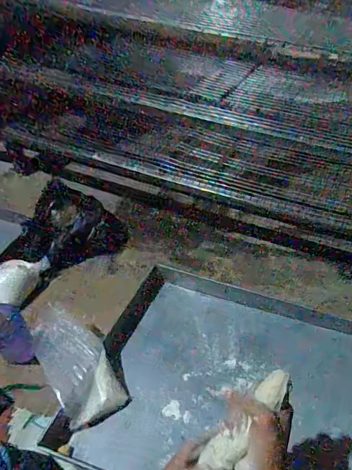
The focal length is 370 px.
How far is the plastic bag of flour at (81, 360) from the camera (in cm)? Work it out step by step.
Edges: (48, 304), (104, 420)
Physical size ≈ 23.7 cm
Size in pixels = √((104 − 48)² + (420 − 304)²) = 129 px
Distance from the camera = focal length × physical size ÷ size in pixels = 370 × 23.7 ÷ 129 = 68.0 cm
